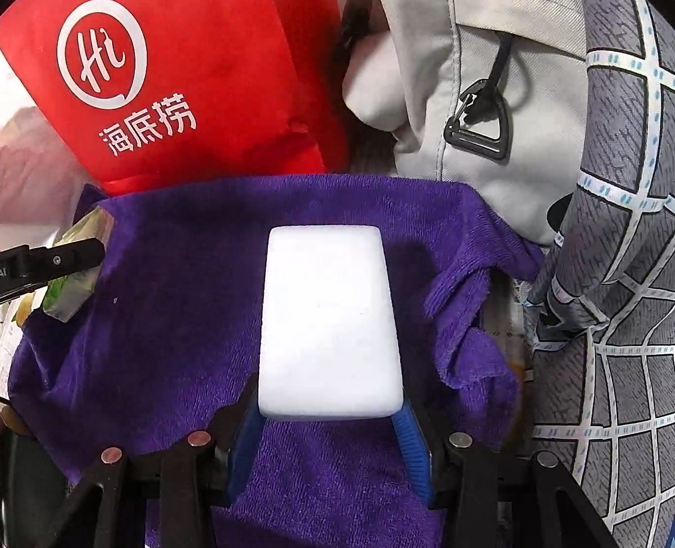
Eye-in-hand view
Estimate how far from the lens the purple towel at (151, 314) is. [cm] Maybe 17.9 centimetres.
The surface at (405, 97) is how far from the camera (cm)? Maybe 14.1 centimetres.
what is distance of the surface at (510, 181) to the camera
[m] Looks like 0.131 metres.
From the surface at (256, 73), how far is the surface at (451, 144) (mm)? The distance is about 103 millimetres.
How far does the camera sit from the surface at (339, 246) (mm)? It's about 134 millimetres away.
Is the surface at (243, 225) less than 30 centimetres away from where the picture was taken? Yep
